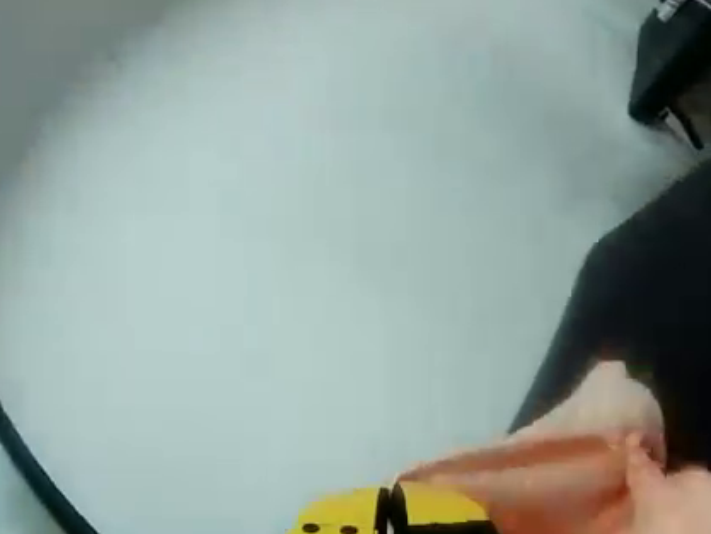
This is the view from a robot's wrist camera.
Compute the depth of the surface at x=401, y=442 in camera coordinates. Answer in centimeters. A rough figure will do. 61 centimeters.
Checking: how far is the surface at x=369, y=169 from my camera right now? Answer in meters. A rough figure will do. 0.81 meters.
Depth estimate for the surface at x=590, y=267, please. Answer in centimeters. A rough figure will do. 68 centimeters.
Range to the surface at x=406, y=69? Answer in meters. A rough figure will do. 0.94 meters.
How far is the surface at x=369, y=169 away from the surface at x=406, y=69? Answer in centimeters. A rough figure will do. 40 centimeters.
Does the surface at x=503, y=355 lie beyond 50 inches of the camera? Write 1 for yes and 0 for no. 0
